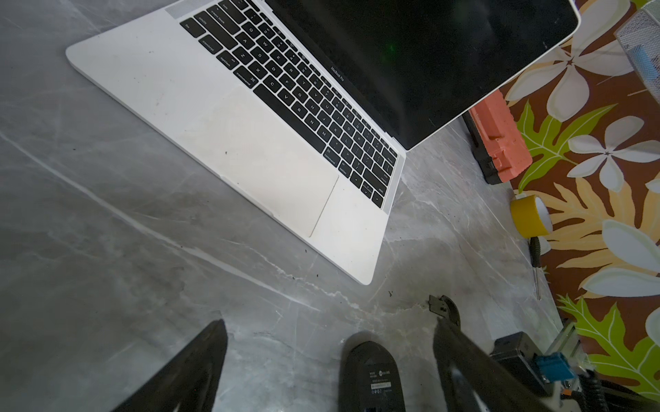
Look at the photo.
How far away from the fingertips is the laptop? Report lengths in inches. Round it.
10 inches
